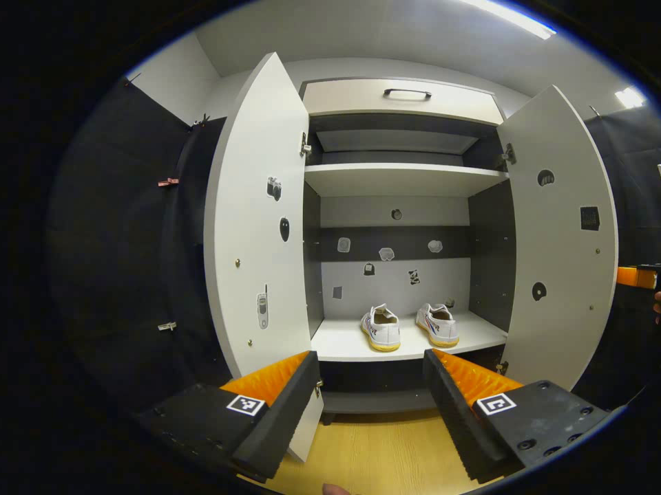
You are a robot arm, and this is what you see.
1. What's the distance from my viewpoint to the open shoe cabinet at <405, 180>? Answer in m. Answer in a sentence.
The open shoe cabinet at <405, 180> appears at a camera distance of 0.495 metres.
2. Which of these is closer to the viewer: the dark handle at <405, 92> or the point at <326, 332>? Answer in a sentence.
Between the dark handle at <405, 92> and the point at <326, 332>, the one more in the foreground is the dark handle at <405, 92>.
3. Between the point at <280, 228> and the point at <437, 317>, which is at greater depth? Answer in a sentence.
Ranking the point at <280, 228> and the point at <437, 317> by depth, the farther comes out as the point at <437, 317>.
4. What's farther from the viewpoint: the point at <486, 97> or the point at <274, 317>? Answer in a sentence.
Of the point at <486, 97> and the point at <274, 317>, the more remote from the camera is the point at <486, 97>.
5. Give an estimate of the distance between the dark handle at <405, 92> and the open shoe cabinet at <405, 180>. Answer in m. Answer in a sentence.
The real-world distance between the dark handle at <405, 92> and the open shoe cabinet at <405, 180> is approximately 0.263 metres.
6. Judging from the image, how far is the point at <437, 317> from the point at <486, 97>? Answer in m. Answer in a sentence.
The segment joining the point at <437, 317> and the point at <486, 97> has a length of 0.691 metres.
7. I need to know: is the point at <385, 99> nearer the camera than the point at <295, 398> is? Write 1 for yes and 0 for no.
0
